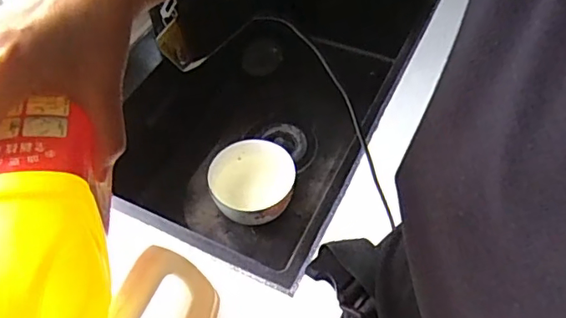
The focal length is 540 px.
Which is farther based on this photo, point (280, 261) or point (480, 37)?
point (280, 261)

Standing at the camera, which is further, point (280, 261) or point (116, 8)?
point (280, 261)

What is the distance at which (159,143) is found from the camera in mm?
949

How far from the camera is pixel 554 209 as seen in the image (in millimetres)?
225

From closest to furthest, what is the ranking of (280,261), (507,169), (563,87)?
(563,87) → (507,169) → (280,261)

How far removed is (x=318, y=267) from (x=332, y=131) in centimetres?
63.0

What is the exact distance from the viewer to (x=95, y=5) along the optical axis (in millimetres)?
290

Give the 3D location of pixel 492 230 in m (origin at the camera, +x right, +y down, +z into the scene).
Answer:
(0.096, 0.032, 0.252)

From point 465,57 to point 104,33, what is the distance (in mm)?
197

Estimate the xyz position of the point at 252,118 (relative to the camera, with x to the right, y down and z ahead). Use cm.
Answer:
(-5.7, -7.7, 98.9)

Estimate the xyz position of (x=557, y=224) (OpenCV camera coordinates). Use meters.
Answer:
(0.111, 0.026, 0.224)

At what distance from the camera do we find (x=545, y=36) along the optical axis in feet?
0.75

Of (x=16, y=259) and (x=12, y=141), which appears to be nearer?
(x=16, y=259)

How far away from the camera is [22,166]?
271 millimetres

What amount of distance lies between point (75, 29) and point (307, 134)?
0.77 metres

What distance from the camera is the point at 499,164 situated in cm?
24.8

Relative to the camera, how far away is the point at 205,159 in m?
0.99

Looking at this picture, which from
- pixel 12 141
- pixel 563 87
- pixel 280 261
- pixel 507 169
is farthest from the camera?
pixel 280 261

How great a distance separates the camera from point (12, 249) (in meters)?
0.24

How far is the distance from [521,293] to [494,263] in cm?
1.7

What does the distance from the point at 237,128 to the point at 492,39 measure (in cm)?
75.9

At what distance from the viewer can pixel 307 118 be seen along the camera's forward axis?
1.03 metres
